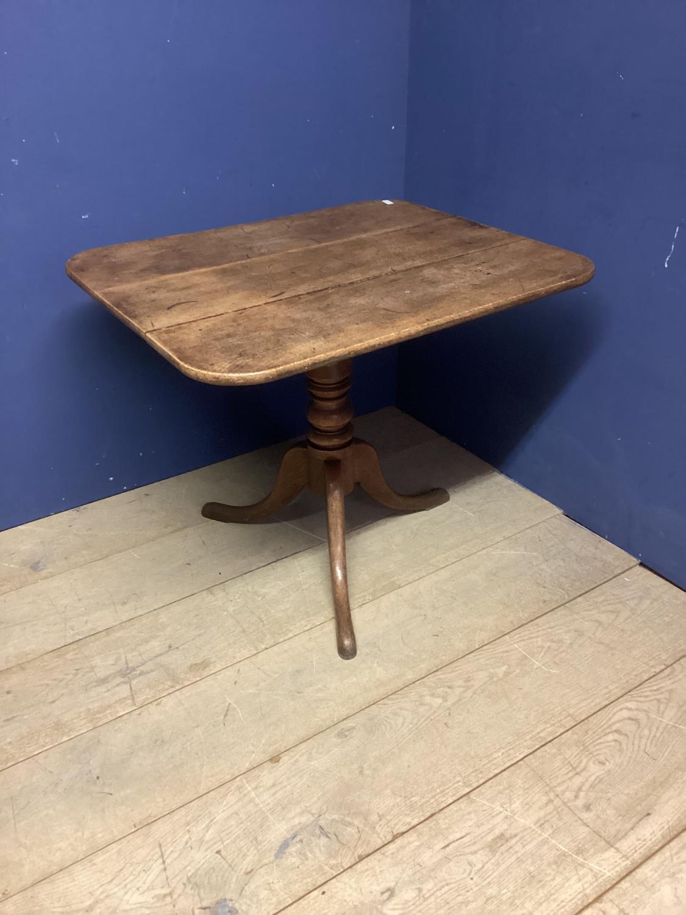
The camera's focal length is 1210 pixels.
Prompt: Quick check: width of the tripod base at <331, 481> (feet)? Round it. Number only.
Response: 2

